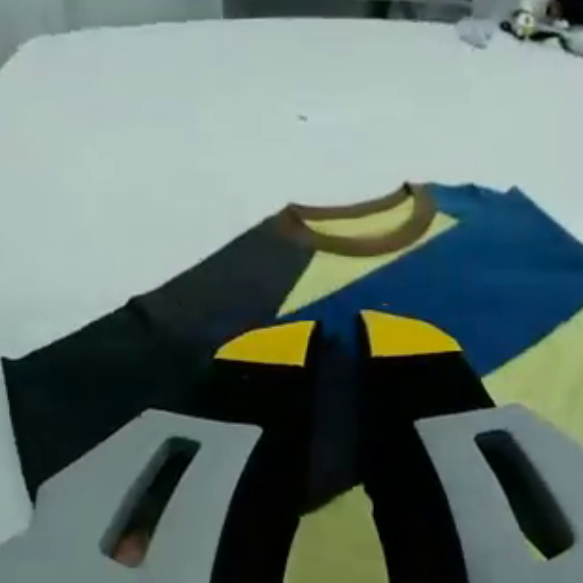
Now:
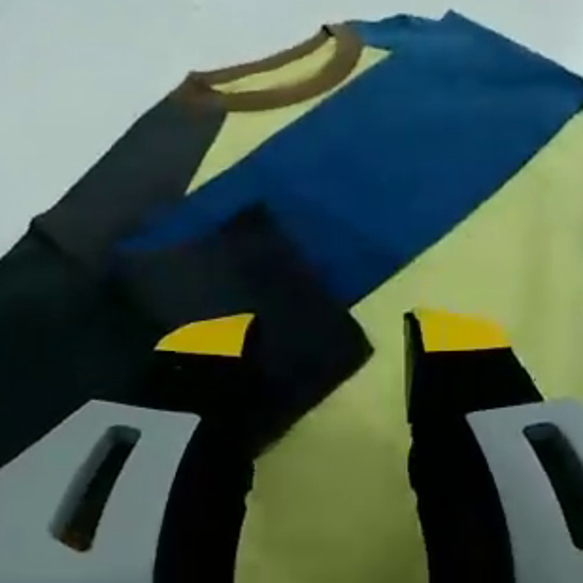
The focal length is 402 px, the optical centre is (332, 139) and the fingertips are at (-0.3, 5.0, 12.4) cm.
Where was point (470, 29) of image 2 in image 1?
[527, 207]
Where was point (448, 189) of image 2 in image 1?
[481, 350]
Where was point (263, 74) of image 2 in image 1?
[350, 221]
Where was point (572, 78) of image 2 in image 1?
out of view
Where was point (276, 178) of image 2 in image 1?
[351, 319]
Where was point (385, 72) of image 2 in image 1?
[452, 240]
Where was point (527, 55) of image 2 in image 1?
[567, 240]
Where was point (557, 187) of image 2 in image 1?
[566, 358]
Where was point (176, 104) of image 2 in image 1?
[273, 232]
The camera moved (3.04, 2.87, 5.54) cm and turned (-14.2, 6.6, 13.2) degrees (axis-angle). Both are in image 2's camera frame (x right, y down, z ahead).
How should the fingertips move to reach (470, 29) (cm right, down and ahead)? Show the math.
Match in image 1: (527, 207)
Lens distortion: too large to triangulate
Depth by eye ≈ 31.7 cm
Right of the camera ≈ 11.7 cm
Down from the camera ≈ -9.3 cm
Offset = (right, down, depth) - fingertips = (11.7, -9.3, 31.7) - (-0.3, 5.0, 12.4) = (12.0, -14.3, 19.3) cm
Is that point where the fingertips would close? no
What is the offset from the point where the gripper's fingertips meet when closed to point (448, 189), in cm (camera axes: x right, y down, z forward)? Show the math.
Match in image 1: (481, 350)
Lens distortion: too large to triangulate
Depth by eye ≈ 19.2 cm
Right of the camera ≈ 5.7 cm
Down from the camera ≈ 2.5 cm
Offset = (right, down, depth) - fingertips = (5.7, 2.5, 19.2) - (-0.3, 5.0, 12.4) = (6.0, -2.5, 6.8) cm
Is that point where the fingertips would close? no
